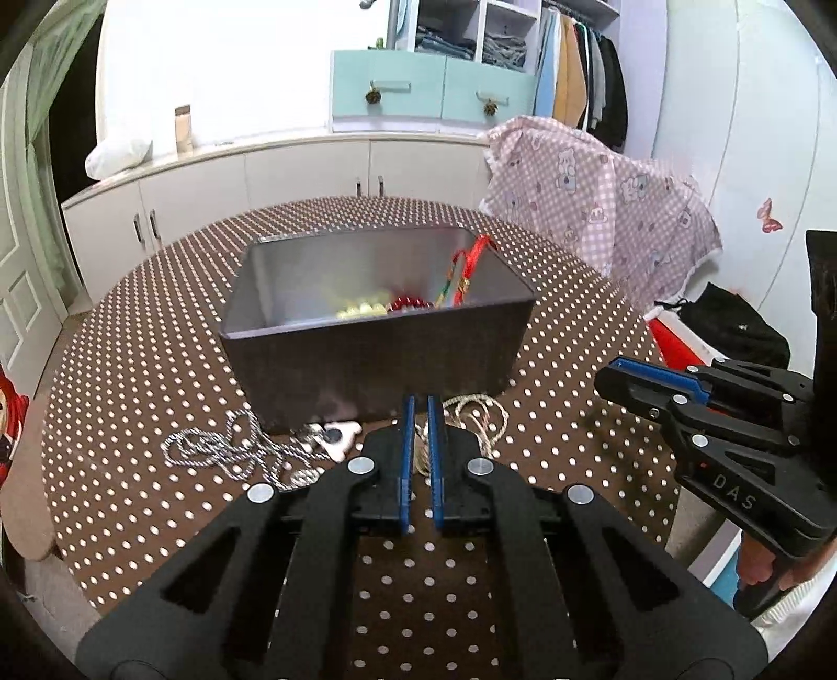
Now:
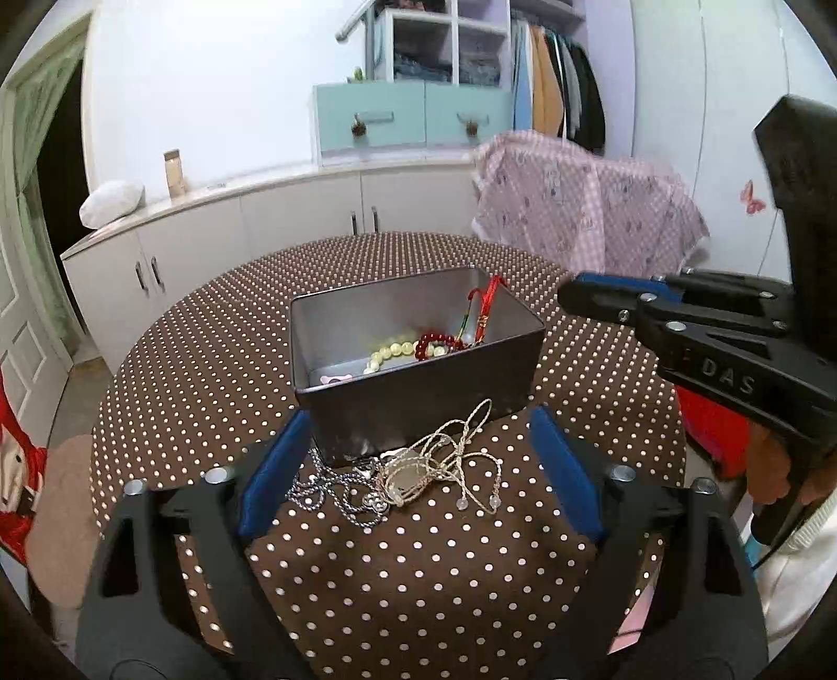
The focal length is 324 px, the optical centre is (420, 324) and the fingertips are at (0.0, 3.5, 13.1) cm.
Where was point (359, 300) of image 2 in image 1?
[327, 250]
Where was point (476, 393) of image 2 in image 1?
[447, 366]
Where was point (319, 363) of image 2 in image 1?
[278, 317]
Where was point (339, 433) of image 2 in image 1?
[278, 394]
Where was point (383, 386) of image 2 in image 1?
[330, 342]
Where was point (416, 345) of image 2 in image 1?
[388, 308]
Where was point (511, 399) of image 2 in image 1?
[487, 381]
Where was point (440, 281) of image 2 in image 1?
[423, 238]
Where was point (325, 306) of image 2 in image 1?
[288, 253]
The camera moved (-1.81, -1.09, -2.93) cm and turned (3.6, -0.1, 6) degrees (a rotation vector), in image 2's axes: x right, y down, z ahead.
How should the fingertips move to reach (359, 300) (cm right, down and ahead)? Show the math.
Same point in image 1: (327, 250)
Lens distortion: too large to triangulate
Depth by eye ≈ 22.3 cm
Right of the camera = (x - centre x) * depth / focal length = (359 - 420) * 22.3 / 324 = -4.2 cm
Down from the camera = (y - centre y) * depth / focal length = (300 - 324) * 22.3 / 324 = -1.7 cm
From the fingertips = (right, down, depth) - fingertips = (-4.2, -1.7, 22.3) - (0.0, 3.5, 13.1) = (-4.2, -5.2, 9.2) cm
Between the fingers? no
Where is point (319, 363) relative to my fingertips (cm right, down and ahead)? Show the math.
Same point in image 1: (278, 317)
Lens distortion: too large to triangulate
Depth by eye ≈ 23.9 cm
Right of the camera ≈ -7.8 cm
Down from the camera ≈ 3.0 cm
From the fingertips = (right, down, depth) - fingertips = (-7.8, 3.0, 23.9) - (0.0, 3.5, 13.1) = (-7.8, -0.5, 10.8) cm
Between the fingers? no
